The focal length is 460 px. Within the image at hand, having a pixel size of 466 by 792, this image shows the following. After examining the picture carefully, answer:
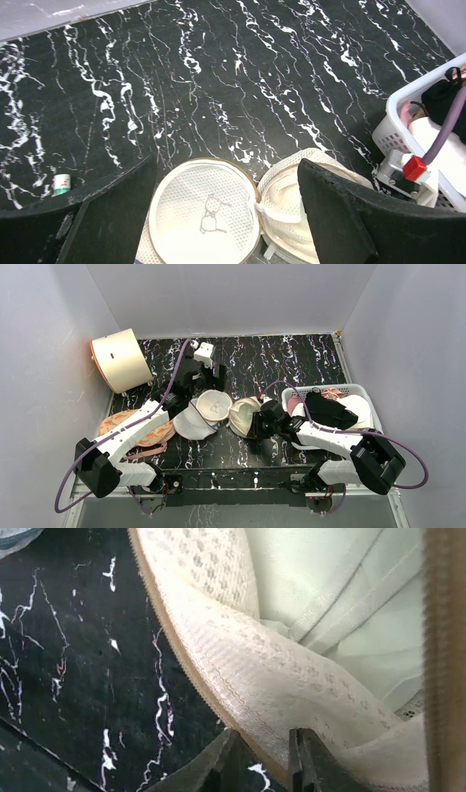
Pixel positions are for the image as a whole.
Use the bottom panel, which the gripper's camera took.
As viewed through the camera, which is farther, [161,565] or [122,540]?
[122,540]

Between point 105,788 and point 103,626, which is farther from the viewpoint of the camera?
point 105,788

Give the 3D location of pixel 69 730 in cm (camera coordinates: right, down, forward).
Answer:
(-9.6, 4.2, 28.0)

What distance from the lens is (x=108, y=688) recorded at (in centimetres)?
24.7

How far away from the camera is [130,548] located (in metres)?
0.21

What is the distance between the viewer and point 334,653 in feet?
0.53

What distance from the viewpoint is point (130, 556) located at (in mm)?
212

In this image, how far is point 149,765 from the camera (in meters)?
0.24

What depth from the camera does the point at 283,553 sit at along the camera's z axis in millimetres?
165

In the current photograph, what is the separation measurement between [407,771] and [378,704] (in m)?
0.03

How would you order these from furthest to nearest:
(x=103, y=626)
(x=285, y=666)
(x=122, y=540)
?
(x=103, y=626)
(x=122, y=540)
(x=285, y=666)

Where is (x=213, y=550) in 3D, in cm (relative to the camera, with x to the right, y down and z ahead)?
(-0.6, -3.6, 15.3)

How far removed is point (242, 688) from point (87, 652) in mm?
129

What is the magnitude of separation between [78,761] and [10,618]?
0.09 m

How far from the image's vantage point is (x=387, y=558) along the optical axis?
0.469 ft

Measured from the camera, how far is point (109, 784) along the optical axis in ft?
0.89
